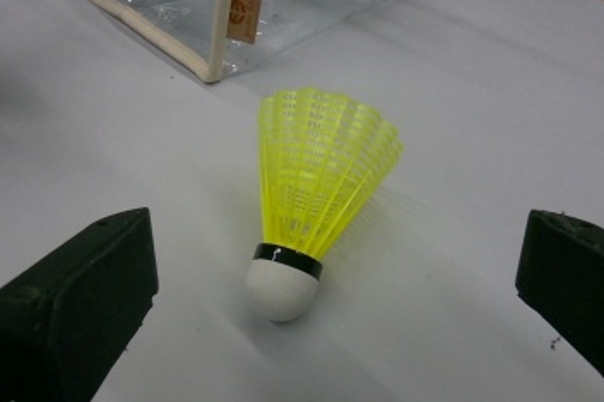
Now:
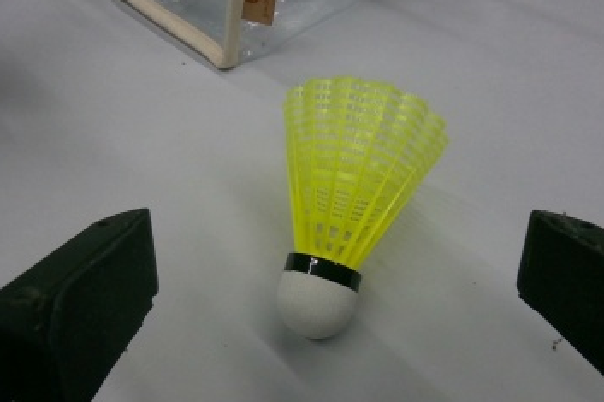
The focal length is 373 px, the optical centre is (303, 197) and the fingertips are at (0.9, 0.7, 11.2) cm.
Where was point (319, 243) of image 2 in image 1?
[283, 234]
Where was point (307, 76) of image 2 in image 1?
[278, 88]
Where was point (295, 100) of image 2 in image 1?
[266, 108]
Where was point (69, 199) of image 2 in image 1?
[62, 200]
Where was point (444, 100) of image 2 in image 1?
[409, 113]
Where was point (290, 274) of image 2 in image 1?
[257, 262]
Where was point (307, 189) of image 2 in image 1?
[274, 186]
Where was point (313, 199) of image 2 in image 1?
[280, 195]
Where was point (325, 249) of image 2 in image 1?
[289, 239]
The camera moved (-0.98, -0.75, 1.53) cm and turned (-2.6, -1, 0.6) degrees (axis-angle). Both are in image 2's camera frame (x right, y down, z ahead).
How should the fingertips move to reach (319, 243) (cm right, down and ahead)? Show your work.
Same point in image 1: (283, 234)
Lens distortion: small
Without the rotation = (283, 234) rotated by (2.6, 1, -0.6) degrees = (290, 217)
Disparity in x = 290 − 319 = -29 px
Pixels from centre = 290 − 303 = -13 px
Depth = (focal length × move right − pixels from centre × move ahead) ÷ disparity = (373 × (-0.98) − (-13) × 1.53) ÷ (-29) = (-365.54 − (-19.89)) ÷ (-29) = -345.65 ÷ (-29) = 11.9 cm
Right of the camera = (x − centre x) × depth ÷ focal length = (319 − 303) × 11.9 ÷ 373 = 0.5 cm
Down from the camera = (y − centre y) × depth ÷ focal length = (243 − 197) × 11.9 ÷ 373 = 1.5 cm
From the fingertips = (right, down, depth) − fingertips = (0.5, 1.5, 11.9) − (0.9, 0.7, 11.2) = (-0.4, 0.8, 0.7) cm
Between the fingers? yes
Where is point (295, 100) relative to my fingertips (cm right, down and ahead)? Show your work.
Same point in image 1: (266, 108)
Lens distortion: small
Without the rotation = (266, 108) rotated by (2.6, 1, -0.6) degrees = (271, 90)
Disparity in x = 271 − 295 = -24 px
Pixels from centre = 271 − 303 = -32 px
Depth = (focal length × move right − pixels from centre × move ahead) ÷ disparity = (373 × (-0.98) − (-32) × 1.53) ÷ (-24) = (-365.54 − (-48.96)) ÷ (-24) = -316.58 ÷ (-24) = 13.2 cm
Right of the camera = (x − centre x) × depth ÷ focal length = (295 − 303) × 13.2 ÷ 373 = -0.3 cm
Down from the camera = (y − centre y) × depth ÷ focal length = (100 − 197) × 13.2 ÷ 373 = -3.4 cm
From the fingertips = (right, down, depth) − fingertips = (-0.3, -3.4, 13.2) − (0.9, 0.7, 11.2) = (-1.2, -4.1, 2.0) cm
Between the fingers? no
